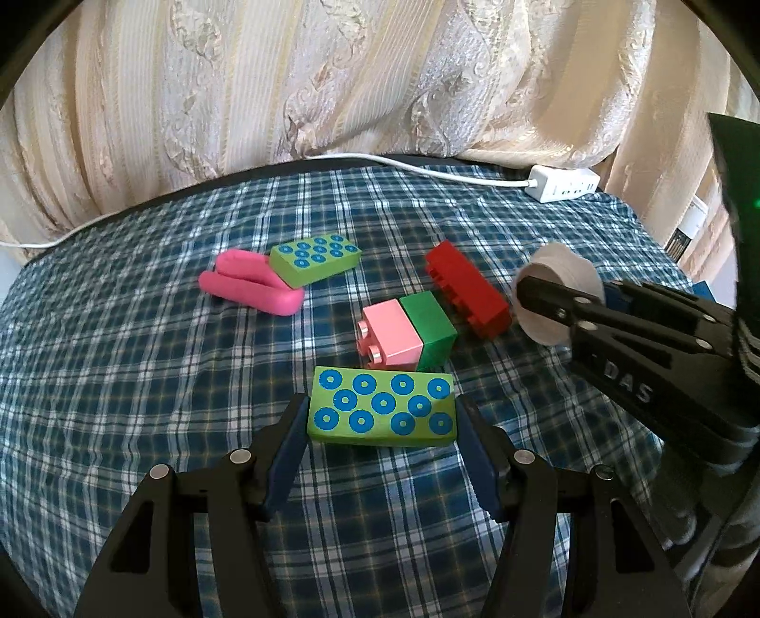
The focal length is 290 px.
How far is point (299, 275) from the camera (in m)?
0.17
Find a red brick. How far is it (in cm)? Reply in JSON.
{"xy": [468, 295], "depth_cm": 16.3}
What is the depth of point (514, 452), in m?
0.08
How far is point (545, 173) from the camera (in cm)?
29.1
